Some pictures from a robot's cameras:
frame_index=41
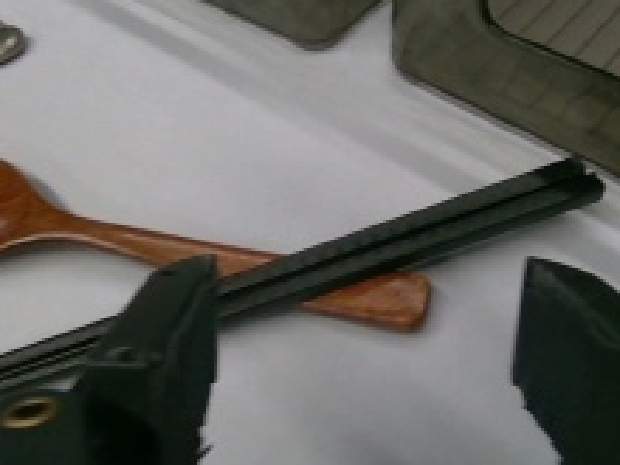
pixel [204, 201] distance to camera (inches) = 7.4
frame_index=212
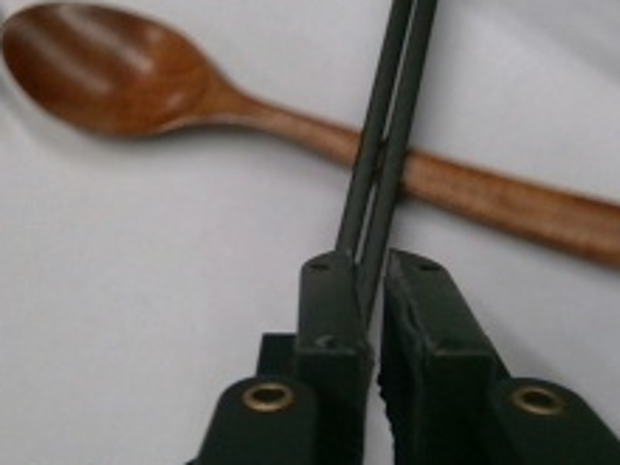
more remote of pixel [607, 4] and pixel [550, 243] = pixel [607, 4]
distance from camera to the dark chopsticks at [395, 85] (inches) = 6.7
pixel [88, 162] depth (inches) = 6.9
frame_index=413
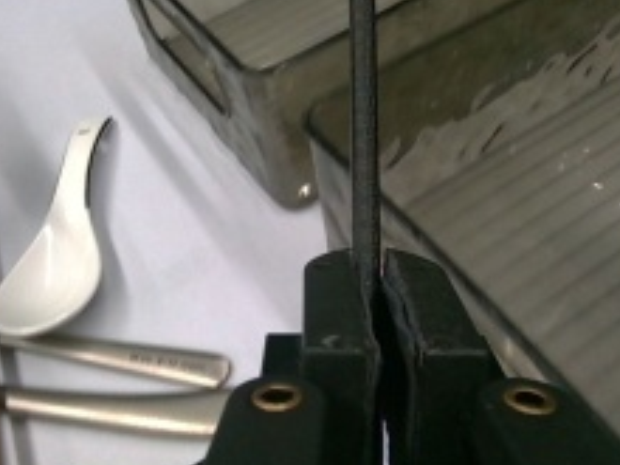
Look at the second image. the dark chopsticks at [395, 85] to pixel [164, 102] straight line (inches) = 2.5
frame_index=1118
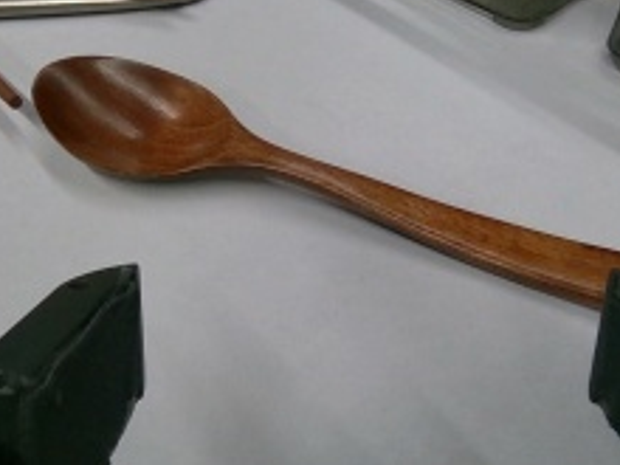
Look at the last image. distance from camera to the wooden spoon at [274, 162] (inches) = 6.7
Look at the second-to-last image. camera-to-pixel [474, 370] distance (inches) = 2.8
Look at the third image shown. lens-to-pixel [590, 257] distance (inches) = 9.3
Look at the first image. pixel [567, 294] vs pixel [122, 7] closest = pixel [567, 294]
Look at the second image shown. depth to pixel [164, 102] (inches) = 6.6
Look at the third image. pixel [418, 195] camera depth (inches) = 10.3
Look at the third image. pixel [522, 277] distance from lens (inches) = 9.2
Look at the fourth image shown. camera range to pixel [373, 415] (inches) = 5.2
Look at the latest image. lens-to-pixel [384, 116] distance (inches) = 7.6
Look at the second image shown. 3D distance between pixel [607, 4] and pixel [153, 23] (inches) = 5.2
